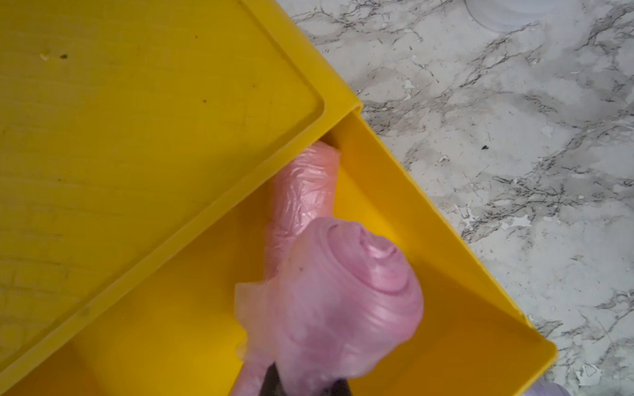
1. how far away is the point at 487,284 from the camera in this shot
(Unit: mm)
143 mm
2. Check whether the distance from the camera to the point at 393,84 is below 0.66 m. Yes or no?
yes
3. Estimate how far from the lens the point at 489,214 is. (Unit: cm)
35.4 cm
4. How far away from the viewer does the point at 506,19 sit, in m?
0.370 m
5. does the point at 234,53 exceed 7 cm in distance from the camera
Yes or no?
yes
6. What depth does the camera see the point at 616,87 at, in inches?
15.5 in
